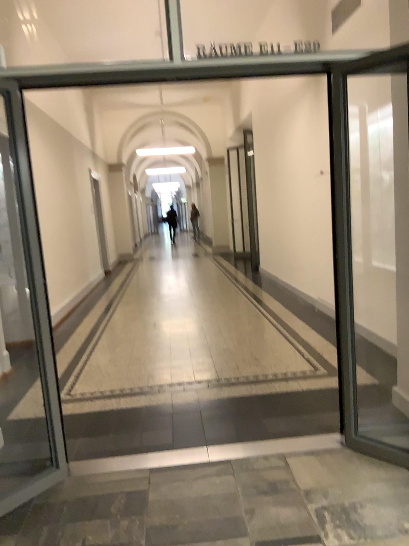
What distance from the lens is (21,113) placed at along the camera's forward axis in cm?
225

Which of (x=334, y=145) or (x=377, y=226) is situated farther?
(x=377, y=226)

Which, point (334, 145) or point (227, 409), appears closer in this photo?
point (334, 145)

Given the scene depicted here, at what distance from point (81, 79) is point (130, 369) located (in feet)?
8.48

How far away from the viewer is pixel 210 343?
469cm

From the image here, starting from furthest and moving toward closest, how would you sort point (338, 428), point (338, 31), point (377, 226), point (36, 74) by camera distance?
point (338, 31) > point (377, 226) > point (338, 428) > point (36, 74)

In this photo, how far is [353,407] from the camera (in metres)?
2.58

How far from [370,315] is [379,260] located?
57 centimetres

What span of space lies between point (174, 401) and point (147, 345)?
1.45 metres

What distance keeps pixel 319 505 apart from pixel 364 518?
20 centimetres

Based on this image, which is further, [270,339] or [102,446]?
[270,339]

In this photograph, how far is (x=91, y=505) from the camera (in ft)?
7.36

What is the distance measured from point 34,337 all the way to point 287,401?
179cm

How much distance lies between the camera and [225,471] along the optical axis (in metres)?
2.46

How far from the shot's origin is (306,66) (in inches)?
94.3

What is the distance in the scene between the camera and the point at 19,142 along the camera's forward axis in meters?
2.24

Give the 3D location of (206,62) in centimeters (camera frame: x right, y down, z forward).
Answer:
(1, -110, 238)

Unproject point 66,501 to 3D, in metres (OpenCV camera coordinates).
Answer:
(-0.70, 1.16, 2.30)

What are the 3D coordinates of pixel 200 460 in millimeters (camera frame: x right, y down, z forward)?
(-29, 1068, 2572)

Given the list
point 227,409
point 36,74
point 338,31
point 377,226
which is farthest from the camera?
point 338,31

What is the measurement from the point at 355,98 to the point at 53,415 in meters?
3.72

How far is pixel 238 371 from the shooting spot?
3.89 meters

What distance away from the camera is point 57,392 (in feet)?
8.53
